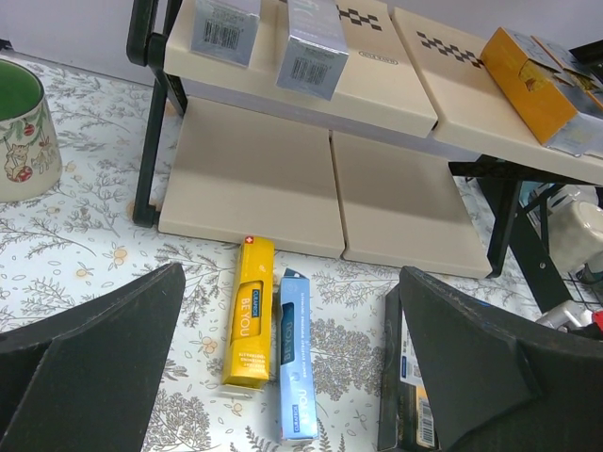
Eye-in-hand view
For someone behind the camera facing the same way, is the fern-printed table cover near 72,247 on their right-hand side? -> No.
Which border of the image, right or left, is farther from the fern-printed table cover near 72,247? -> Right.
